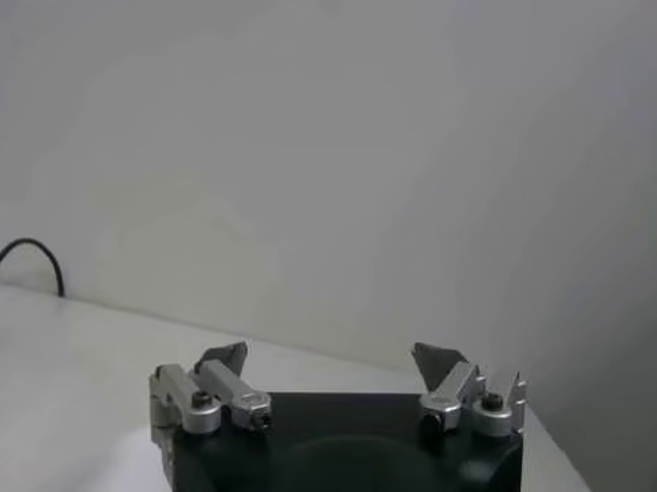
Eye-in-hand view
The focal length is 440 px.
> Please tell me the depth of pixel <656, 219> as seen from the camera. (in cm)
50.7 cm or so.
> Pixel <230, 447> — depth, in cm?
Close to 13.3 cm.
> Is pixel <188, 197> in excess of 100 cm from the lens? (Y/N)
N
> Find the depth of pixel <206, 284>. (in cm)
Roughly 57.7 cm from the viewpoint.
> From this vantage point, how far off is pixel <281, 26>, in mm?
It's 510 mm away.
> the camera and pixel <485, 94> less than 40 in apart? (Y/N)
Y
